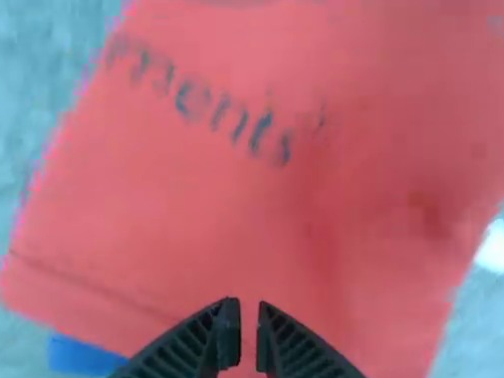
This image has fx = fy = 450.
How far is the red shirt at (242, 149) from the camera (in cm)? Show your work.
True span ≈ 21.8 cm
Edges: (86, 90), (479, 240)
Span in pixels = √((479 - 86)² + (240 - 90)²) = 421 px
Depth = focal length · true span / span in pixels = 450 · 21.8 / 421 = 23.3 cm
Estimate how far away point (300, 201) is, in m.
0.230
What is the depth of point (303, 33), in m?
0.215
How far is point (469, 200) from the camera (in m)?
0.243
